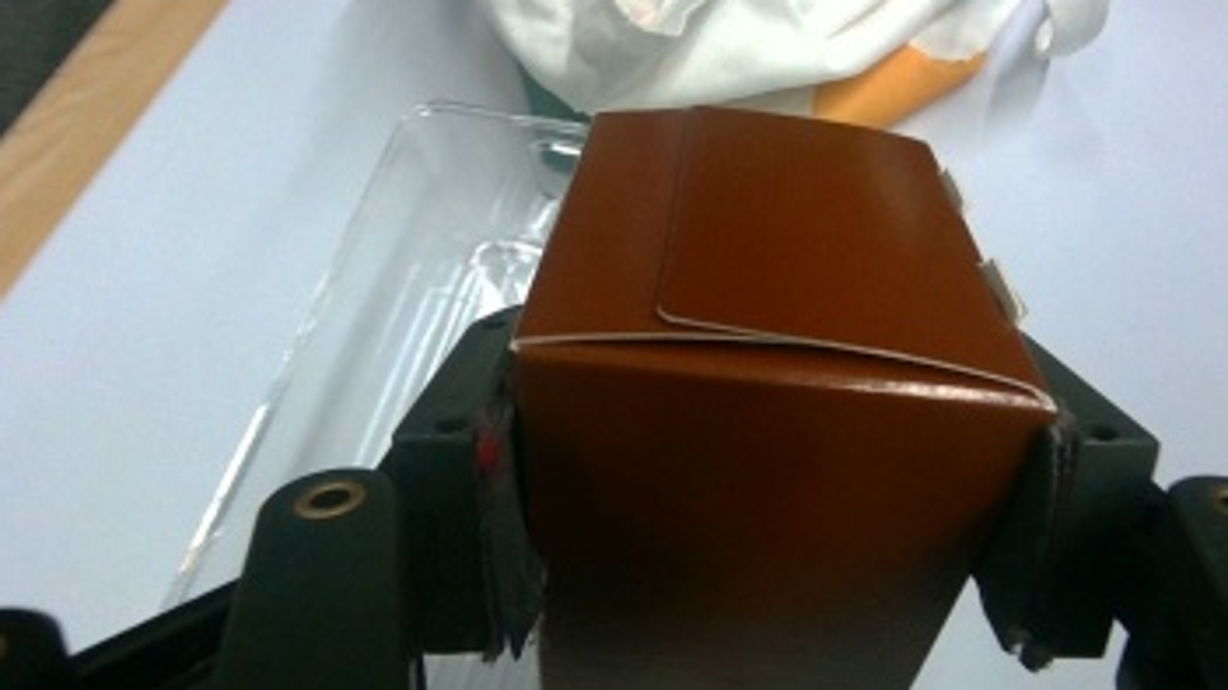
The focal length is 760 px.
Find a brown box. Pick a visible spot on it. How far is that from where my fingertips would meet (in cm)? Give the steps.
Where the fingertips would meet: at (737, 384), depth ≈ 11.2 cm
Brown box: at (785, 401), depth ≈ 7.6 cm
Forward = object depth - fingertip depth = 7.6 - 11.2 = -3.6 cm
Right of the fingertips ≈ 0.1 cm
Down from the fingertips ≈ 0.0 cm
Total distance = √(forward² + right² + down²) = √((-3.6)² + 0.1² + 0.0²) = 3.6 cm
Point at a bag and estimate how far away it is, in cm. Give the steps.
Location: (841, 15)
Edges: (495, 22), (1103, 22)
Size in pixels = 1103 - 495 = 608 px
Physical size ≈ 22.1 cm
Depth = focal length × physical size / size in pixels = 760 × 22.1 / 608 = 27.6 cm
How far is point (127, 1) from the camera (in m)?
0.401
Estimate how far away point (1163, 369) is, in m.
0.268
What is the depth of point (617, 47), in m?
0.224
